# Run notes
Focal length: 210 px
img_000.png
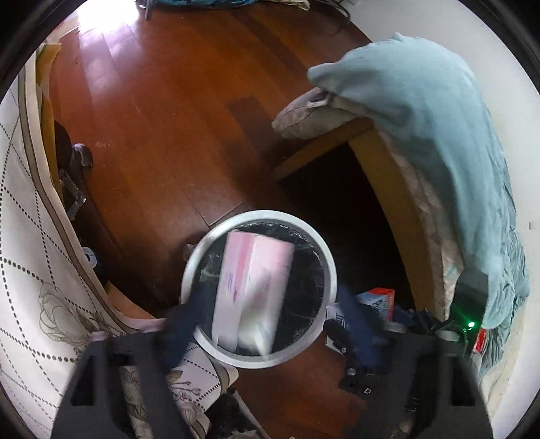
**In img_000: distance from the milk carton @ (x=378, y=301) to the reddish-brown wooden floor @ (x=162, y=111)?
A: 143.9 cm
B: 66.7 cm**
B

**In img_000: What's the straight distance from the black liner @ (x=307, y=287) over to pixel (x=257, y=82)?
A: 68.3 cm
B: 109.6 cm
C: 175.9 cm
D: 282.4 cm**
A

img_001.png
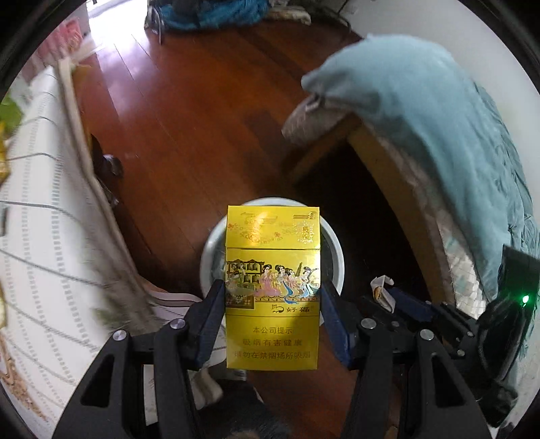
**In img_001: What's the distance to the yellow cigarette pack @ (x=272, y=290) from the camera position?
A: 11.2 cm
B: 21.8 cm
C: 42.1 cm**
A

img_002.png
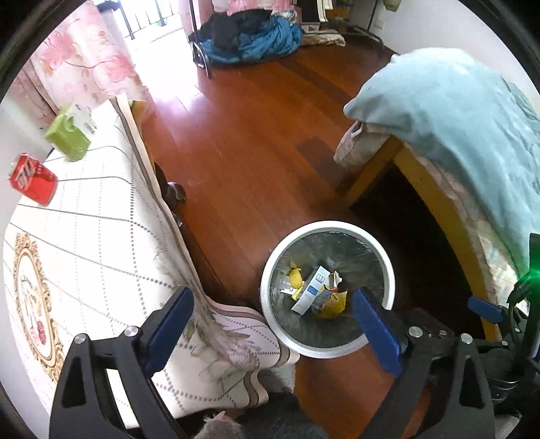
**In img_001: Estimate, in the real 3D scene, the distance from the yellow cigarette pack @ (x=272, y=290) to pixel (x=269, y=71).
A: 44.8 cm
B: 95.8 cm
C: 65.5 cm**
B

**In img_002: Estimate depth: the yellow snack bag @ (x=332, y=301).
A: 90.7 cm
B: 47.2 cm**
B

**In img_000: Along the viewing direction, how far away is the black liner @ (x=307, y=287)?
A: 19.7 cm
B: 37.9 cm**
B

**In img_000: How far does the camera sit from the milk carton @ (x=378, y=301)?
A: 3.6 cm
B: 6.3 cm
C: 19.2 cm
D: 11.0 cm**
C

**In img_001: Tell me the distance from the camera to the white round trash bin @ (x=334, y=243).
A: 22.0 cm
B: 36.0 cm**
B

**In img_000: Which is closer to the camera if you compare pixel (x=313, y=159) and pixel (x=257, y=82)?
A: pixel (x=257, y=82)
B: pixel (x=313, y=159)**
B

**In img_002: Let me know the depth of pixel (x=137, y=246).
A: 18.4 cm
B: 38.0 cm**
A

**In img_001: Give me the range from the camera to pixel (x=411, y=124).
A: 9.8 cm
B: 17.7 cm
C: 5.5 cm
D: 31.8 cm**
B

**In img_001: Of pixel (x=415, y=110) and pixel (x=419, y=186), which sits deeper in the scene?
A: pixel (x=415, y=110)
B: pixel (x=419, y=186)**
B

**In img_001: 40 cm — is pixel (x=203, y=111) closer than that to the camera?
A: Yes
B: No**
B

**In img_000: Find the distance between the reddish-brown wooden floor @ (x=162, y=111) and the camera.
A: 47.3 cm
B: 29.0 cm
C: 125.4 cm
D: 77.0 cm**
A

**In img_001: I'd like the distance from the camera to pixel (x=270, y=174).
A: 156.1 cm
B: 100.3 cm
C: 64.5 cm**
C

